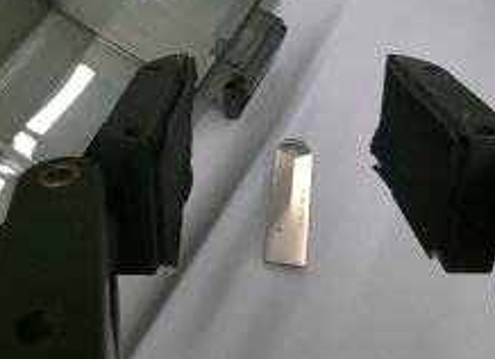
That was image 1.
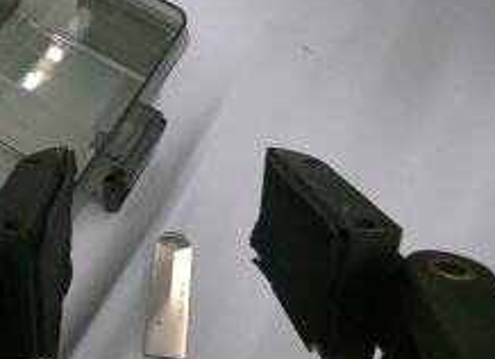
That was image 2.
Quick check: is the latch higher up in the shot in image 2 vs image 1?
no

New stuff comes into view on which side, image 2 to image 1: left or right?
left

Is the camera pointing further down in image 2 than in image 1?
no

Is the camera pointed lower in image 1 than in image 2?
yes

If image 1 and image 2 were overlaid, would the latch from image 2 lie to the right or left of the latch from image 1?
left

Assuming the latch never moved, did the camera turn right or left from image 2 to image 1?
left

